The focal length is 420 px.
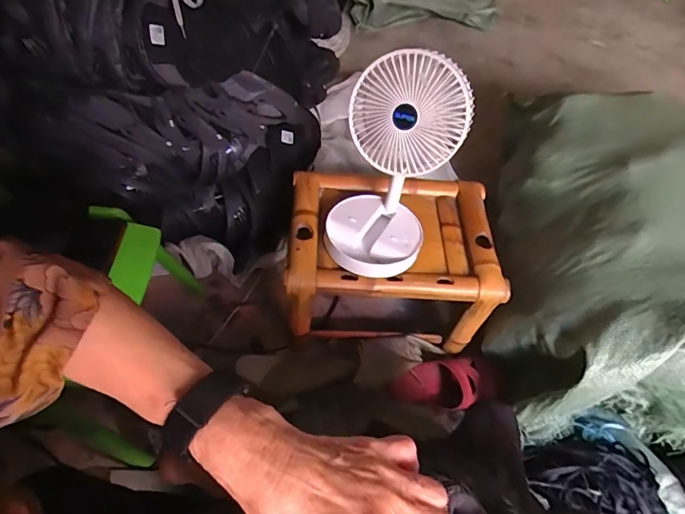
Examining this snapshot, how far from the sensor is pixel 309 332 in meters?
0.827

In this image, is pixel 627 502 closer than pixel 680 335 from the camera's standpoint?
No

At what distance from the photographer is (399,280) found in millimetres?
704

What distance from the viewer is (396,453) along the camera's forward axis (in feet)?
0.924

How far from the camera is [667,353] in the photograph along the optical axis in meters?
0.583

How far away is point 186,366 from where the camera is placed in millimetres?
262

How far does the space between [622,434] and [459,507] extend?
2.193 feet

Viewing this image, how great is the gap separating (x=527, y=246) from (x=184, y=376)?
2.401 feet

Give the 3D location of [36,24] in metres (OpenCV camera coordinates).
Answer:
(-0.370, -0.281, 0.484)

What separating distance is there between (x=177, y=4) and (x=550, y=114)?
0.810 metres

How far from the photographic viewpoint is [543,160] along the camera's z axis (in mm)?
898

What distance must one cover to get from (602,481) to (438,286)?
1.216ft

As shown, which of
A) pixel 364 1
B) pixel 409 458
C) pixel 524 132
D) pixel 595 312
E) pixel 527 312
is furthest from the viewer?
pixel 364 1

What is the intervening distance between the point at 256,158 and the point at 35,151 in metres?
0.408

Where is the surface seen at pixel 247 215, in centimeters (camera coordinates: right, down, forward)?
(-21.4, -9.2, 93.7)

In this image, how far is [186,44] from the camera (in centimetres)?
70.4

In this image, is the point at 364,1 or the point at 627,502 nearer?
the point at 627,502

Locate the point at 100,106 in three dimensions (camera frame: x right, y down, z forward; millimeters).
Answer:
(-375, -233, 628)

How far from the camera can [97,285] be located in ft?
0.885

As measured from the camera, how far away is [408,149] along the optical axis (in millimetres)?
617

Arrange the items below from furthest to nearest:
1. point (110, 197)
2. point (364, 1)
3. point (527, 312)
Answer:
point (364, 1), point (110, 197), point (527, 312)

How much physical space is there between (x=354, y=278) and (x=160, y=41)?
19.96 inches
